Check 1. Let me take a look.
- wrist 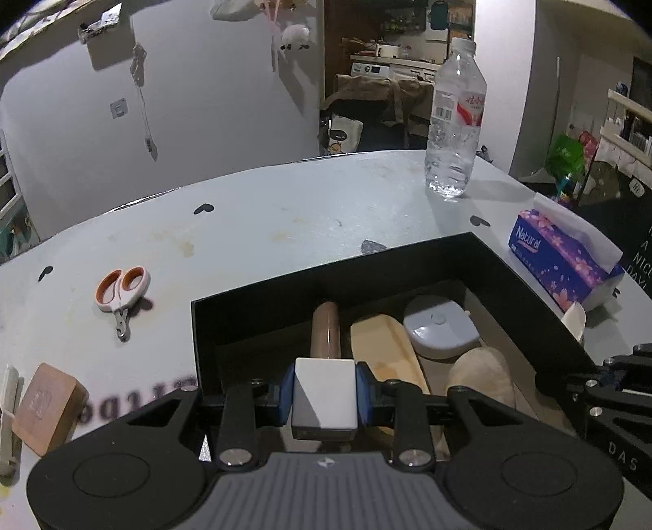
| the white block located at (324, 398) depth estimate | 5 inches |
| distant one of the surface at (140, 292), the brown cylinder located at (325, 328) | the surface at (140, 292) |
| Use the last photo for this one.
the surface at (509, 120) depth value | 46 inches |
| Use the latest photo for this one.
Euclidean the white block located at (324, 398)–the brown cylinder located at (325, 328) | 2 inches |
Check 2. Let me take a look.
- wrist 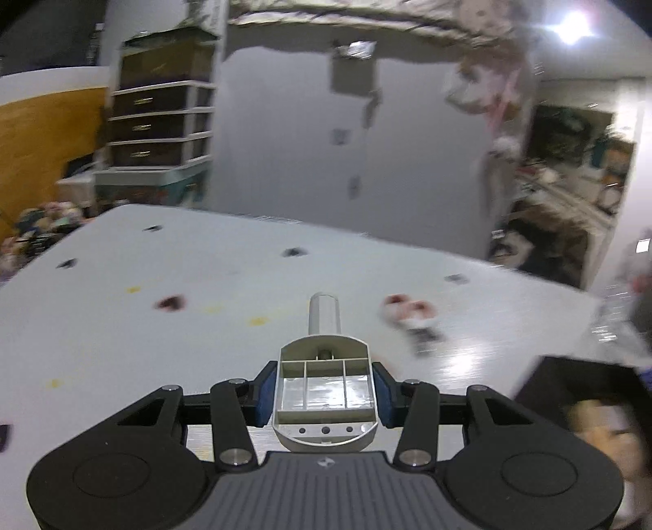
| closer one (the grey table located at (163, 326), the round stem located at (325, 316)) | the round stem |
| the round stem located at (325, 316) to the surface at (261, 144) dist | 39 inches |
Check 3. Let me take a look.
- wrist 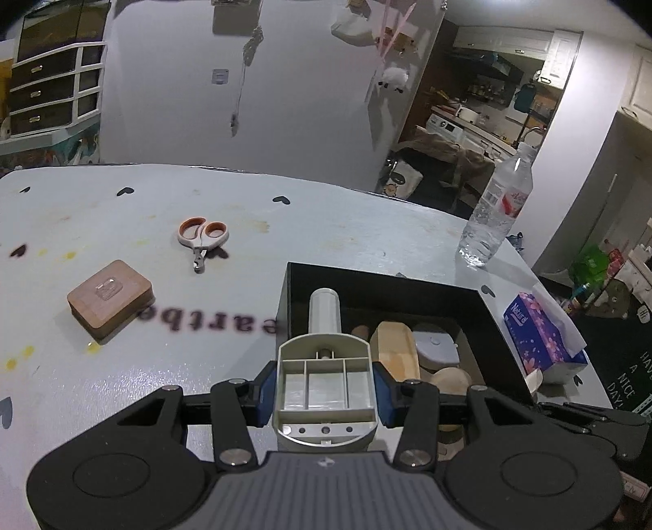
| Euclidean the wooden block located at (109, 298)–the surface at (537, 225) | 75 inches |
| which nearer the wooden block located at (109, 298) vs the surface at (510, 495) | the surface at (510, 495) |
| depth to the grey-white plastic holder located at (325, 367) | 6 inches |
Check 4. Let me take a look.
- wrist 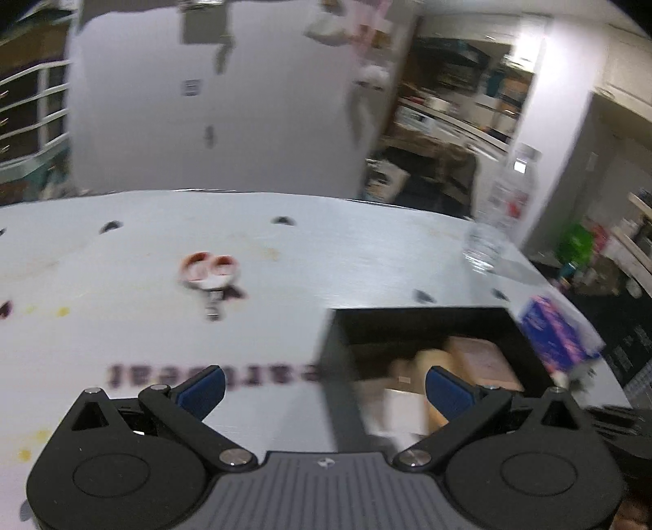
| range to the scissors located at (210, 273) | 12 inches |
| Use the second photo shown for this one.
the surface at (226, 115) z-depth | 36 inches |
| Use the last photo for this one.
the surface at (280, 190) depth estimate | 42 inches |
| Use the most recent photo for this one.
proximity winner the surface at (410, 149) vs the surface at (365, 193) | the surface at (410, 149) |
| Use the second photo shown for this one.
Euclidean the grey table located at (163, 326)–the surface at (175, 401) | 9 inches |
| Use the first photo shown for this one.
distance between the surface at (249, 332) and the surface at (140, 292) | 6 inches |
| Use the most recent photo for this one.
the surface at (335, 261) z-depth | 15 inches |
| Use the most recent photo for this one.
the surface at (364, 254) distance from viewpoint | 16 inches |
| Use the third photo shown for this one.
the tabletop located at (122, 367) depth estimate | 8 inches |
